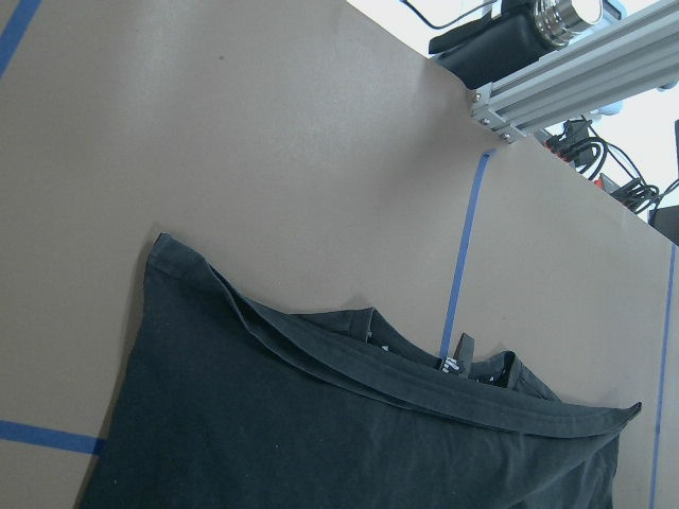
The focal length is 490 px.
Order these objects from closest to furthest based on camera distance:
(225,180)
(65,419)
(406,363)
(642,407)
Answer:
(65,419) → (225,180) → (406,363) → (642,407)

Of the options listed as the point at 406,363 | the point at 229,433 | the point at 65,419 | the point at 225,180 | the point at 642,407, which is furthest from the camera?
the point at 642,407

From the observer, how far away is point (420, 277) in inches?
17.95

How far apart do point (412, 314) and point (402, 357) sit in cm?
4.1

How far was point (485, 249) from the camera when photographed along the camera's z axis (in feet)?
1.658

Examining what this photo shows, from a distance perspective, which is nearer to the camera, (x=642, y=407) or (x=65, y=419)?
(x=65, y=419)

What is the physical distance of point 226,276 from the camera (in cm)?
36.1

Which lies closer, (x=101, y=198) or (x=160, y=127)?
(x=101, y=198)

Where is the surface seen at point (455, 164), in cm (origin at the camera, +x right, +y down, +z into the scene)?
(11.6, -9.3, 49.5)

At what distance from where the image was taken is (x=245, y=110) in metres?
0.381

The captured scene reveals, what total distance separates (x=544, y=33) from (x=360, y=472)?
1.377 ft

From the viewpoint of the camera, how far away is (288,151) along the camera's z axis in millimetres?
397

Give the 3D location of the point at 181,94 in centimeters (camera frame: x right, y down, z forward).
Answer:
(-11.4, -11.8, 35.7)

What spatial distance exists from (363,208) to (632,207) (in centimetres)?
52.8

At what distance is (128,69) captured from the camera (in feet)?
1.111

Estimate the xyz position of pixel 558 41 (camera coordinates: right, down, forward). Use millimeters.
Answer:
(202, -199, 454)

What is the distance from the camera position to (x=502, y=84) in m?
0.482

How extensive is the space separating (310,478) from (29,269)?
24.0 centimetres

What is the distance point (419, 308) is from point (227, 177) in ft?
0.679

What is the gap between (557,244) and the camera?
1.868 feet

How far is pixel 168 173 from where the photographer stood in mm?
346

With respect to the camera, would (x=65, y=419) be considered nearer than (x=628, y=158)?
Yes

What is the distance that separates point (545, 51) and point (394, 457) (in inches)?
15.53
